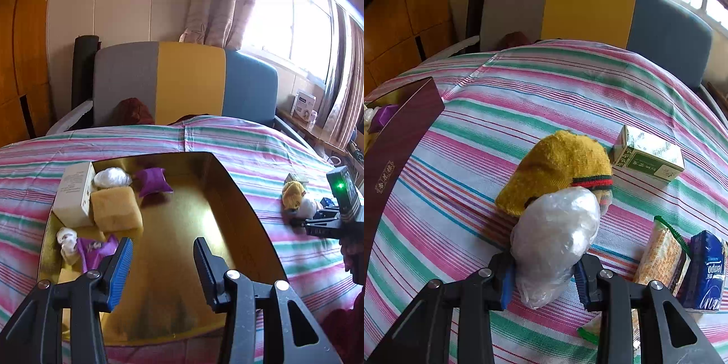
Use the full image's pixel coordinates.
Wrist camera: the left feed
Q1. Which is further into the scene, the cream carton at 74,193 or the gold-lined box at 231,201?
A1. gold-lined box

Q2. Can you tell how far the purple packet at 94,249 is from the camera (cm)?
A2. 16.7

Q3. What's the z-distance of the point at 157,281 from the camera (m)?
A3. 0.186

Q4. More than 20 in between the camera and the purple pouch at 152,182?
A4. no

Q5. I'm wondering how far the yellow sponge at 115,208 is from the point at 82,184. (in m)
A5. 0.064

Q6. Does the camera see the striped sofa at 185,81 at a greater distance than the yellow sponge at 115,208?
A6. yes

